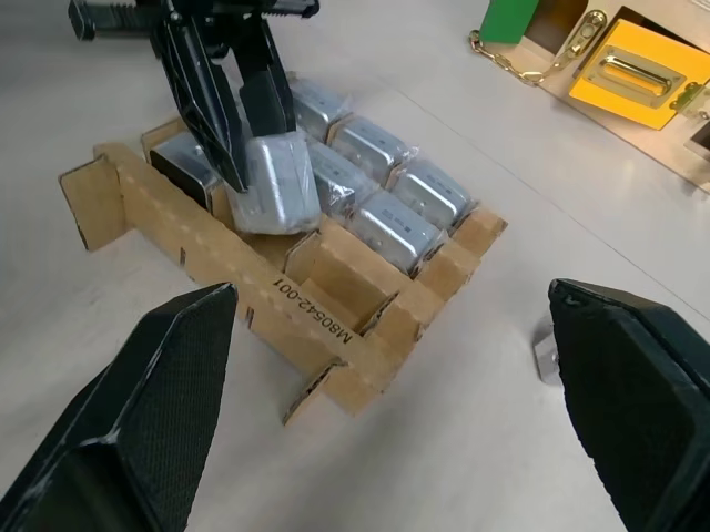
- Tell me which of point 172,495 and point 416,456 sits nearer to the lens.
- Point 172,495 is closer to the camera.
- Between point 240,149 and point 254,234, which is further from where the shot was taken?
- It would be point 254,234.
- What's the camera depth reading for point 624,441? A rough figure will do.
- 70 millimeters or so.
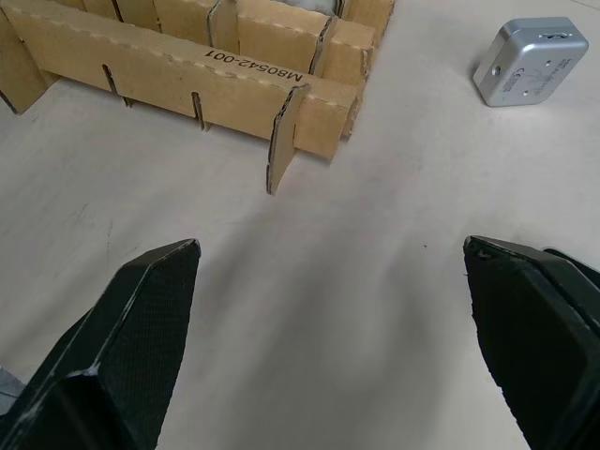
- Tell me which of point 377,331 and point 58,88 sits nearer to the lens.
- Point 377,331 is closer to the camera.
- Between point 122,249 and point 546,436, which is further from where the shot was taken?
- It would be point 122,249.
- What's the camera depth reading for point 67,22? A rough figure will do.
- 175 millimeters or so.
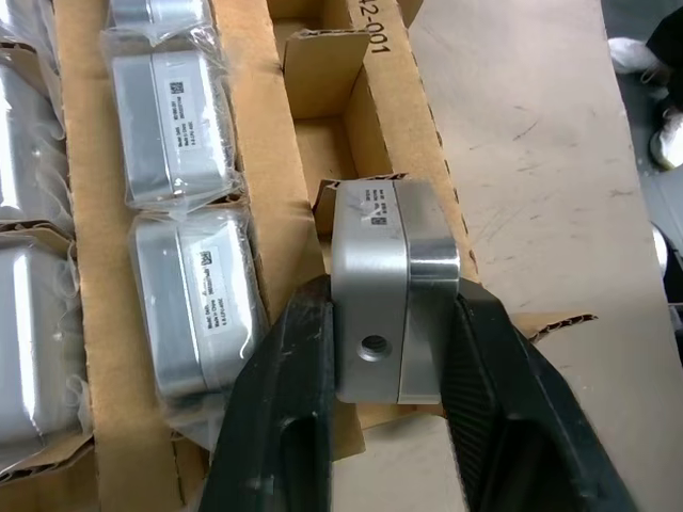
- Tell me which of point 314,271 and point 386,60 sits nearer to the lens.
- Point 314,271 is closer to the camera.
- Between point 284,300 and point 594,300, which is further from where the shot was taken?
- It would be point 594,300.
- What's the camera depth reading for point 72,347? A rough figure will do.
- 92 millimeters or so.
